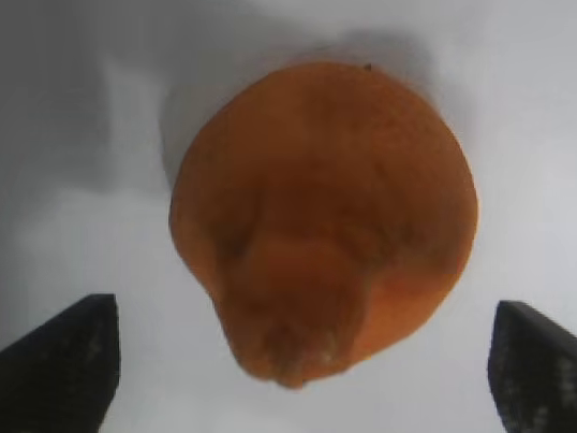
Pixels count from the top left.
Q: Along the viewing direction, how far away is the spot at <435, 22>?
Options: 15.6 centimeters | 21.9 centimeters | 30.9 centimeters
A: 15.6 centimeters
Q: Determine the distance from the spot at <269, 157> to the spot at <252, 301>.
Options: 6.1 centimeters | 3.7 centimeters | 10.2 centimeters | 2.2 centimeters
A: 3.7 centimeters
Q: Range to the spot at <410, 66>?
Options: 8.7 centimeters | 16.0 centimeters
A: 16.0 centimeters
Q: Figure out the depth difference between the spot at <60, 134> and the closer spot at <252, 301>
Options: 9.4 centimeters | 14.9 centimeters | 23.5 centimeters | 6.0 centimeters
A: 6.0 centimeters
Q: Measure how far the spot at <132, 340> and the spot at <560, 213> are from each other.
Options: 8.5 centimeters | 15.2 centimeters | 2.6 centimeters | 4.7 centimeters
A: 15.2 centimeters
Q: Need to know how much deeper the spot at <560, 213> is than the spot at <269, 157>.
Options: 4.3 centimeters | 6.4 centimeters | 2.9 centimeters
A: 2.9 centimeters
Q: What's the distance to the spot at <132, 340> from the camera position?
Options: 35.3 centimeters | 20.5 centimeters | 11.8 centimeters | 6.8 centimeters
A: 20.5 centimeters
